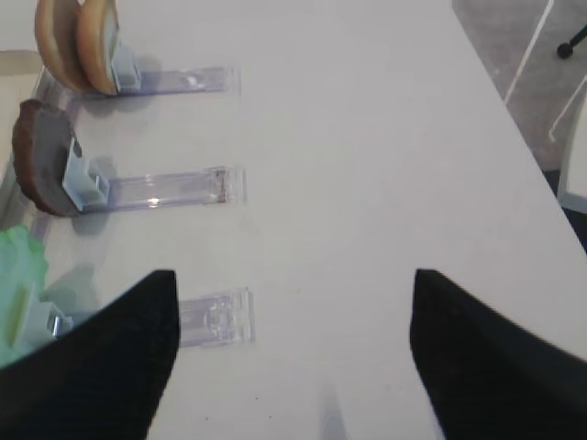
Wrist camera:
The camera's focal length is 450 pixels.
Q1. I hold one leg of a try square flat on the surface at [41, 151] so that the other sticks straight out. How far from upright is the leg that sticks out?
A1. 90 degrees

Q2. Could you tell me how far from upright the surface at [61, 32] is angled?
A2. 12 degrees

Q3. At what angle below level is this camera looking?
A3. 56 degrees

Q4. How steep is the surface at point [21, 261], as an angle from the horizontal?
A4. 88 degrees

